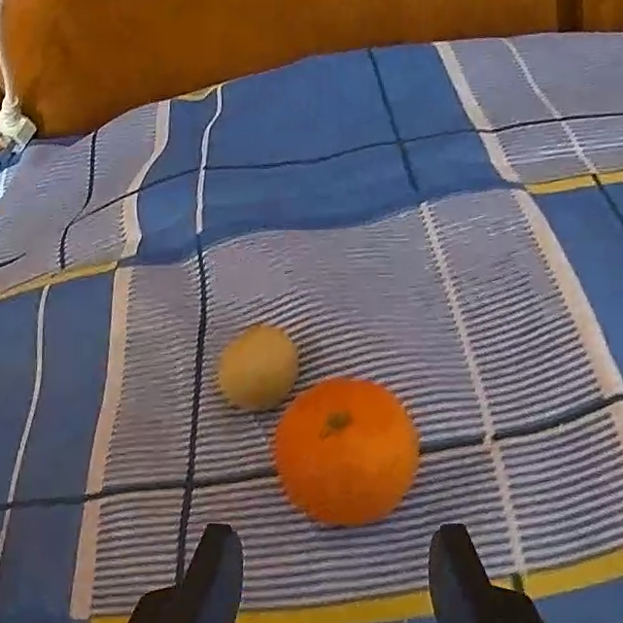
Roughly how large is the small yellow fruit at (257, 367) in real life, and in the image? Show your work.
Physical size: about 2.7 cm
Edge pixels: (257, 325), (257, 410)
Size in the image = 410 - 325 = 85 px
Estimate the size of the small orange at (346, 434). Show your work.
Physical size: about 3.8 cm
Edge pixels: (346, 378), (346, 525)
Size in the image = 525 - 378 = 147 px
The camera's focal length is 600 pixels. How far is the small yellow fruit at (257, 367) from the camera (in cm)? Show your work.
Distance = focal length * physical size / size in the image = 600 * 2.7 / 85 = 19.1 cm
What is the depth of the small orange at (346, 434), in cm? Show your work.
Distance = focal length * physical size / size in the image = 600 * 3.8 / 147 = 15.5 cm
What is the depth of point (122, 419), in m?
0.208
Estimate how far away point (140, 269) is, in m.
0.245
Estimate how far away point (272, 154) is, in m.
0.272
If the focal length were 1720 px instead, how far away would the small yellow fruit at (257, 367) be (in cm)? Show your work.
Distance = focal length * physical size / size in the image = 1720 * 2.7 / 85 = 54.6 cm
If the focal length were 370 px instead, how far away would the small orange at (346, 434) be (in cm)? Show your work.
Distance = focal length * physical size / size in the image = 370 * 3.8 / 147 = 9.6 cm
